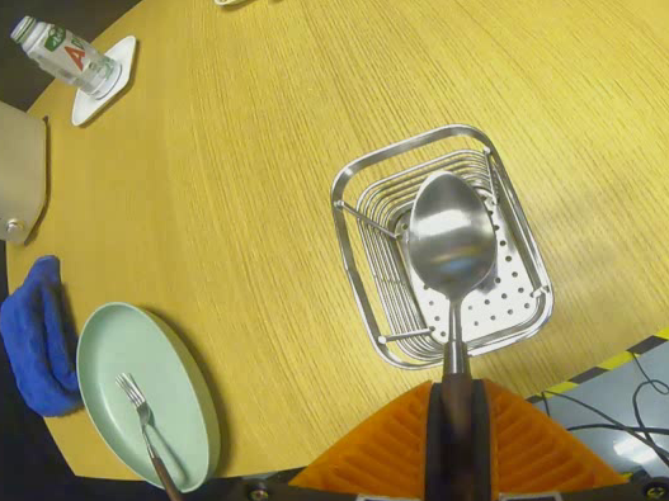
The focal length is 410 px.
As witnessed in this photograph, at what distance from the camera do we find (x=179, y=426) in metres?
0.329

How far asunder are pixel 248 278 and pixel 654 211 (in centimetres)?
30.0

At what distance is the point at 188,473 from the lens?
0.316 metres

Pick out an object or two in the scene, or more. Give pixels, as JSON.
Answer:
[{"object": "blue cloth", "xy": [34, 336]}, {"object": "spoon", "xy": [452, 244]}, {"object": "wire cutlery holder", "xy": [514, 312]}, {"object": "fork", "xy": [152, 445]}, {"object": "bottle", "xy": [65, 53]}, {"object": "pale green plate", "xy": [127, 364]}]

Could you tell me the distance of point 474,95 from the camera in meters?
0.267

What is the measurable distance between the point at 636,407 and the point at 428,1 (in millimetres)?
1133

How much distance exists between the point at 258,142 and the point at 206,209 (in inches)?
3.22

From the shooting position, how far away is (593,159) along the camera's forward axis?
0.220m

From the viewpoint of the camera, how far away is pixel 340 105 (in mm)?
317

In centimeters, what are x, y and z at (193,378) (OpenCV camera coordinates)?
(-12.1, 11.6, 30.1)

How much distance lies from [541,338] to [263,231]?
222mm

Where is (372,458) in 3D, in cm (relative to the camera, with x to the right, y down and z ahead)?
(0.5, 6.4, 9.6)

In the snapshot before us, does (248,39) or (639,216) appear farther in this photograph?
(248,39)

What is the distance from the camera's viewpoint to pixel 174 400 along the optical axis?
335mm

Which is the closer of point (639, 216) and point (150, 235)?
point (639, 216)

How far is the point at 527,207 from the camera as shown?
238 millimetres

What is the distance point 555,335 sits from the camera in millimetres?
217
